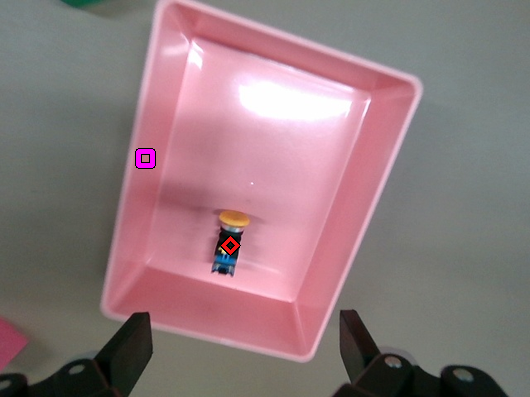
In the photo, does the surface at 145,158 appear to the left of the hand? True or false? true
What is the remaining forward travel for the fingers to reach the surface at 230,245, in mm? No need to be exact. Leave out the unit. 228
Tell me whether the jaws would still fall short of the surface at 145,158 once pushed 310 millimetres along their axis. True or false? false
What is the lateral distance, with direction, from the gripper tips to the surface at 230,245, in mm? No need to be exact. 31 to the left
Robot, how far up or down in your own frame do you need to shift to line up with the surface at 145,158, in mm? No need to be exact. 83 up
